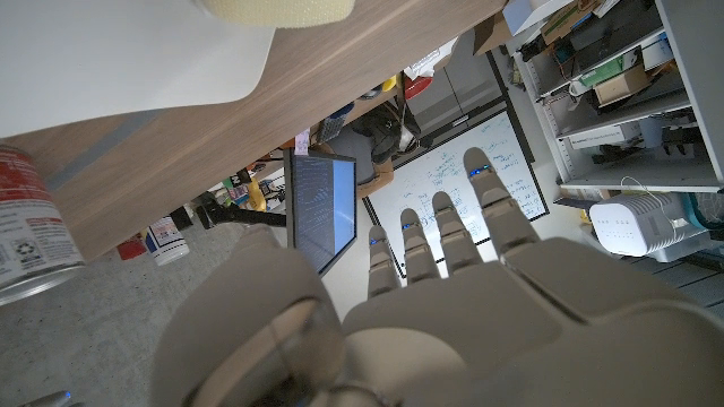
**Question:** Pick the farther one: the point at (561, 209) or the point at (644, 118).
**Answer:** the point at (561, 209)

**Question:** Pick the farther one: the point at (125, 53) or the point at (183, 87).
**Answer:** the point at (183, 87)

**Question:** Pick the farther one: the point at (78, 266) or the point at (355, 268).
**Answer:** the point at (355, 268)

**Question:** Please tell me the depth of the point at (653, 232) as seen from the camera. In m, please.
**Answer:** 1.34 m

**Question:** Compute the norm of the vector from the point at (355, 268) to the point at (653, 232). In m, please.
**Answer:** 1.96 m

